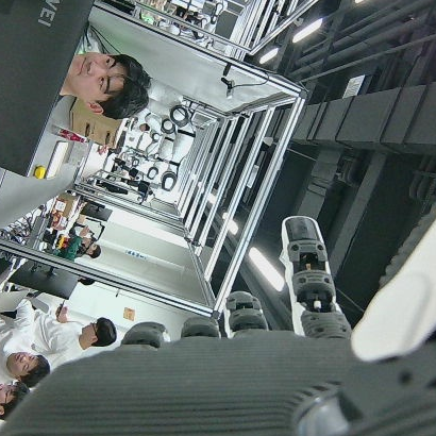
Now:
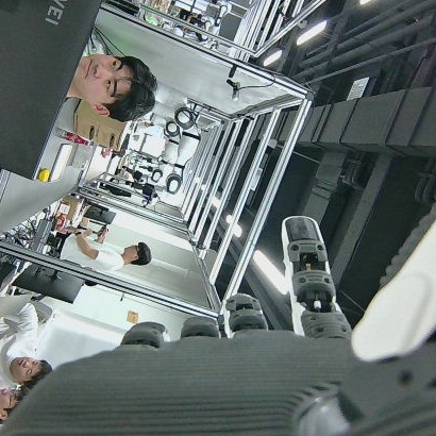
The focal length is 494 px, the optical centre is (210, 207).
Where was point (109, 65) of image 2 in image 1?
[102, 62]
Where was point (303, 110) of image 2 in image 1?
[297, 108]
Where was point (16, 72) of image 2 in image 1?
[10, 72]
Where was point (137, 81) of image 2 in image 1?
[130, 78]
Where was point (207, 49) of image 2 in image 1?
[203, 48]
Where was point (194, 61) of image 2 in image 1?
[189, 59]
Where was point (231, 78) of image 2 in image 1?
[225, 76]
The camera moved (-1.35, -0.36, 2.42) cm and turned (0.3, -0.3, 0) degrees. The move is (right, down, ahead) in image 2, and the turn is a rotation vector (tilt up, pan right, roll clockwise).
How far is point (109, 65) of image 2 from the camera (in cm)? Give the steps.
Same point in image 1: (102, 62)
Lens distortion: small
Without the rotation = (102, 62) rotated by (-0.3, 0.3, 0) degrees = (105, 65)
Disparity in x = 105 - 109 = -4 px, too small to triangulate
Estimated depth ≈ 138.8 cm
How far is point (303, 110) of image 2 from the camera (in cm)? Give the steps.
Same point in image 1: (297, 108)
Lens distortion: small
Without the rotation = (297, 108) rotated by (-0.3, 0.3, 0) degrees = (300, 111)
Disparity in x = 300 - 303 = -3 px, too small to triangulate
Estimated depth ≈ 230.1 cm
